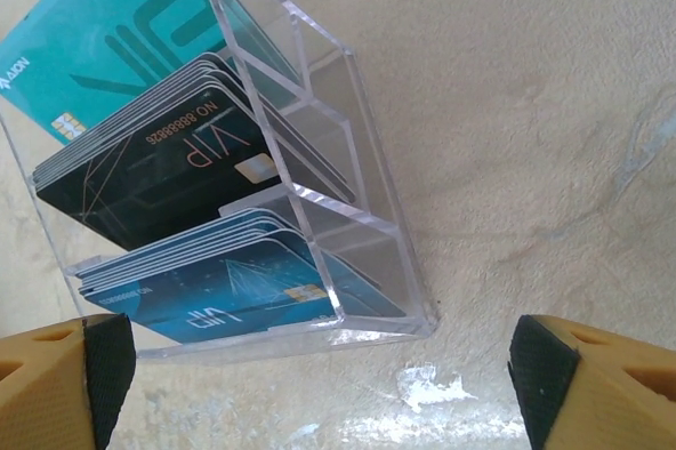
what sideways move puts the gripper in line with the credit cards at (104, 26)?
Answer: left 0.057 m
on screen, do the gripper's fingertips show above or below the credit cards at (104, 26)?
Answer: below
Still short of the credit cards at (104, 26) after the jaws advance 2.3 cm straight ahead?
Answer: yes
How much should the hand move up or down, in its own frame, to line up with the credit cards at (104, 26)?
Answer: up 0.054 m
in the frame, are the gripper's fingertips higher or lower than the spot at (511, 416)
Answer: higher
